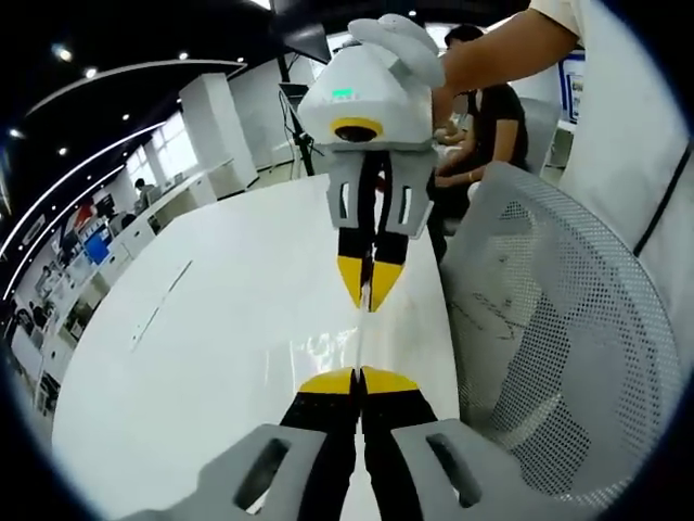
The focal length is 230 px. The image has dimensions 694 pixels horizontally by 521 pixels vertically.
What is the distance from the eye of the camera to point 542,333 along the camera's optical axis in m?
0.136

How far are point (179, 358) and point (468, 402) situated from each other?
41.3cm

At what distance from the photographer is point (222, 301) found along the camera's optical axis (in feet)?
1.178

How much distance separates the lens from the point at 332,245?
0.417 m

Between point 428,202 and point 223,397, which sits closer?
point 428,202

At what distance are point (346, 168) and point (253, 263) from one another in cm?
34.1

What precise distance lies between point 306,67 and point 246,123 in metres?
1.765

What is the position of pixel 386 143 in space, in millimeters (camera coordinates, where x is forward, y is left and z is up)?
(133, -21, 76)

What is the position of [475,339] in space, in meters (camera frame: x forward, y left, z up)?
(0.213, -0.132, -0.084)

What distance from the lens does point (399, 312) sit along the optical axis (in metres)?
0.275

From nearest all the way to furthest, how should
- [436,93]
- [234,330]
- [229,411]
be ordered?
[436,93] → [229,411] → [234,330]

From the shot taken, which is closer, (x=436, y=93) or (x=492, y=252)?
(x=436, y=93)

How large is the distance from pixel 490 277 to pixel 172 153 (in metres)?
6.317

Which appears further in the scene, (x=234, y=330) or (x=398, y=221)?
(x=234, y=330)

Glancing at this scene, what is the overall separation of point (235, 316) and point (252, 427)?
0.185 metres

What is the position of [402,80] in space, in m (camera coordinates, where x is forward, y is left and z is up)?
(0.085, -0.024, 0.089)

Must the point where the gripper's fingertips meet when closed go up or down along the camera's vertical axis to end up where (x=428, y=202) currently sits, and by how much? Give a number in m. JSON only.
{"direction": "up", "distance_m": 0.091}

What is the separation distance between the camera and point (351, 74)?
85 millimetres

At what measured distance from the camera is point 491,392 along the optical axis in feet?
0.538

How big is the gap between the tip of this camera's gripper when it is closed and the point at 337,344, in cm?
14.2

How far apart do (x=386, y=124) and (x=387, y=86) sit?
22 millimetres

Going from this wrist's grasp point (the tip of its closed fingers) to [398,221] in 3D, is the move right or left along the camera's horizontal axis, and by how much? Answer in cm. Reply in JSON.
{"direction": "right", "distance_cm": 3.4}

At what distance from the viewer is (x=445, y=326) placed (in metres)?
0.244

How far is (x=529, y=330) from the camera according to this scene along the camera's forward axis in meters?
0.150

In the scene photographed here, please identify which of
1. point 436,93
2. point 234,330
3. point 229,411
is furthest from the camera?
point 234,330

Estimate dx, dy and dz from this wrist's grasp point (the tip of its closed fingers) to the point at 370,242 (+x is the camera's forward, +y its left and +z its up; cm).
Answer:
(5.3, -1.5, 6.5)

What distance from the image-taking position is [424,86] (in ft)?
0.310
